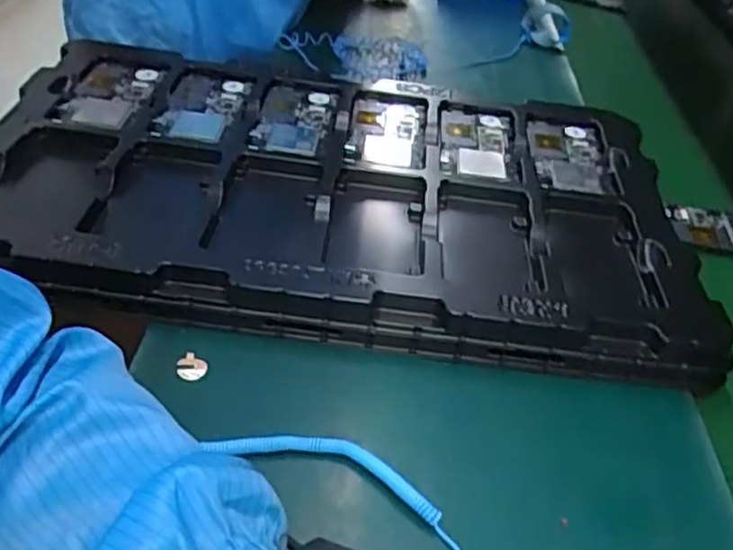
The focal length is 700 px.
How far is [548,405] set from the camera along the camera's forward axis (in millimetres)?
440

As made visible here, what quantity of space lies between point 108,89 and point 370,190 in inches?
9.87

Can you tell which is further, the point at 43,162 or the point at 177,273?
the point at 43,162

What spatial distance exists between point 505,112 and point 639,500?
1.279 ft

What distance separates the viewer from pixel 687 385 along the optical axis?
0.463 meters

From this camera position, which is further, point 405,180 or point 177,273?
point 405,180

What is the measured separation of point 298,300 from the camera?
449 mm

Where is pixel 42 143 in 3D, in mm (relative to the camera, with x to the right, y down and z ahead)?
(-250, -102, 543)

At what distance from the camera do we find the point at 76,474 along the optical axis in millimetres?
294

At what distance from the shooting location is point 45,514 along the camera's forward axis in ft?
0.935

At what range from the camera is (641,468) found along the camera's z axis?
41.2cm

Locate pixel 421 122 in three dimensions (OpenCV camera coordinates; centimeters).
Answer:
(5.1, -14.2, 64.9)

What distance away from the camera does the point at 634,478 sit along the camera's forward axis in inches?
16.05

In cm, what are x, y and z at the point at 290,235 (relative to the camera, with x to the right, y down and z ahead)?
(-5.4, -2.9, 50.0)

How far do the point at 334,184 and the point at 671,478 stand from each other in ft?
1.043

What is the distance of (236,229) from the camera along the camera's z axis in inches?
19.86

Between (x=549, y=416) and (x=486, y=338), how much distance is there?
2.44 inches

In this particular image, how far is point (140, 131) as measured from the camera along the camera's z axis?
0.581 meters

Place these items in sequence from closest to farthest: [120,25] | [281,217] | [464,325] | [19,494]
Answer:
1. [19,494]
2. [464,325]
3. [281,217]
4. [120,25]

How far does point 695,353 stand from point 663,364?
2.2 cm

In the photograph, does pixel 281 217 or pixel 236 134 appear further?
pixel 236 134

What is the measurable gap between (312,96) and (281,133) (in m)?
0.073

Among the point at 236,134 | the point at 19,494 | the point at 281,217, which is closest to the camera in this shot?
the point at 19,494
